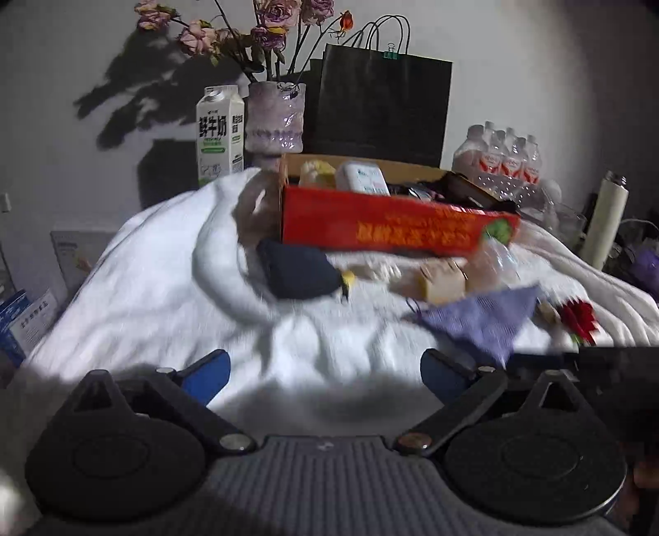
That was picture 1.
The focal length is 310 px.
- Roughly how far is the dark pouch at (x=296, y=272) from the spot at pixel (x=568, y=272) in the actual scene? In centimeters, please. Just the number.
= 39.4
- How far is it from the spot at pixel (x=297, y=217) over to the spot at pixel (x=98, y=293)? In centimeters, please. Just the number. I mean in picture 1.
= 22.9
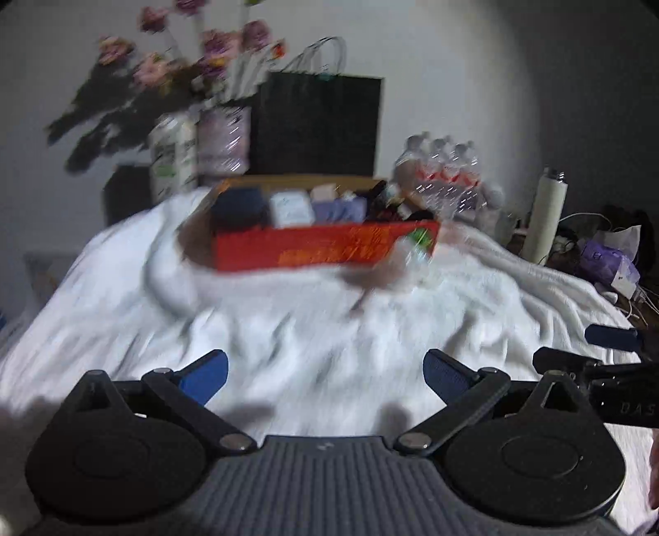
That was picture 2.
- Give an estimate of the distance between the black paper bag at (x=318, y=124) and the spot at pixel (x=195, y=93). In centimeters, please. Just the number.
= 26.7
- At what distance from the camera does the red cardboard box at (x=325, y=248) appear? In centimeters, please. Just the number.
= 40.8
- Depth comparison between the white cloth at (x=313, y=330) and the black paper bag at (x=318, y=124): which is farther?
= black paper bag
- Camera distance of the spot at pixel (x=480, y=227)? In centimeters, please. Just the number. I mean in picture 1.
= 36.0
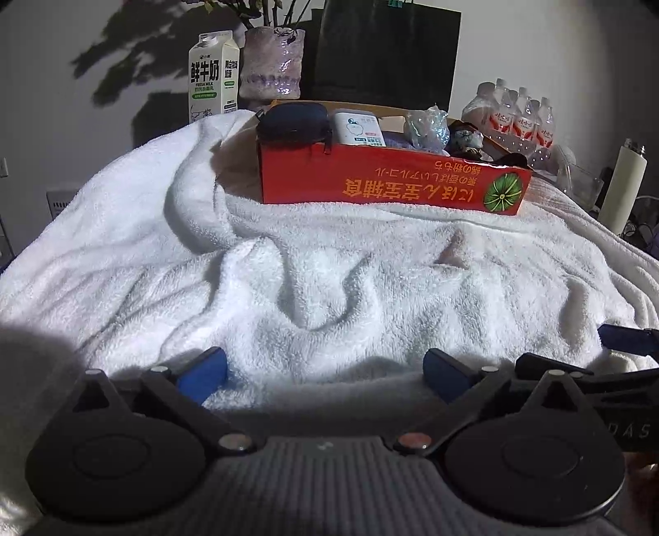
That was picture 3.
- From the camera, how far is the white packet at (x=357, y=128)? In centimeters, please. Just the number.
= 31.8
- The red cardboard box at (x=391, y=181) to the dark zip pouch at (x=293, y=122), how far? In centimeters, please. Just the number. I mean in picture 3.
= 11.8
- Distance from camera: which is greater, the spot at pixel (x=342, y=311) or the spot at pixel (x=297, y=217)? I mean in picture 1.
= spot at pixel (x=297, y=217)
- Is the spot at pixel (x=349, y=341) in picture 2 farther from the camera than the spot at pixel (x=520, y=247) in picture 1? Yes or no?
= no
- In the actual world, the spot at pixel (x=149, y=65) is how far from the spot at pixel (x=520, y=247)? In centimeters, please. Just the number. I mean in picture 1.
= 91.4
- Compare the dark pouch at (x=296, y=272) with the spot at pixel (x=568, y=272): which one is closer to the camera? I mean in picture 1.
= dark pouch at (x=296, y=272)
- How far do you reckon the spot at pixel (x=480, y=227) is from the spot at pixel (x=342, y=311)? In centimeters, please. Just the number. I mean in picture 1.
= 22.1
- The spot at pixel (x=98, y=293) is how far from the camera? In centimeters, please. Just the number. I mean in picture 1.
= 25.2
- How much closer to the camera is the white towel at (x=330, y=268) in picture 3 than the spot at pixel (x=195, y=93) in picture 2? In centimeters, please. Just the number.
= 32.2
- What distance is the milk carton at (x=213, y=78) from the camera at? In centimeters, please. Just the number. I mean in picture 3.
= 42.4
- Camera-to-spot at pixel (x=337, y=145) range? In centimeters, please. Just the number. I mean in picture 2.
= 59.7
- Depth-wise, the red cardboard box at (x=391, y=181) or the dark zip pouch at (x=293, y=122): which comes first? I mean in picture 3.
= dark zip pouch
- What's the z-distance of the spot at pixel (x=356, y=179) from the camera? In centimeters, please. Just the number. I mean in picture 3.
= 30.1
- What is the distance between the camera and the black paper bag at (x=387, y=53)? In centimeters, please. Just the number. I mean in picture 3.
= 43.5
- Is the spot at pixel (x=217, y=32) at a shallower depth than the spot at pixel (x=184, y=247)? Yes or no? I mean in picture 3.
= no
